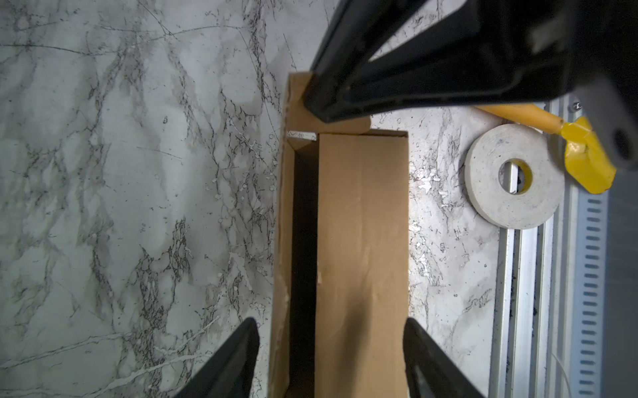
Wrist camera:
Need to know the nearer one: pixel (364, 107) or pixel (578, 186).
I'd say pixel (364, 107).
So how far away from us is pixel (571, 144) in this picture?
25.4 centimetres.
Is pixel (534, 333) set back farther from the camera than pixel (294, 80)?
yes
Could you estimate how far pixel (489, 240) is from the camera?
Around 27.4 centimetres.
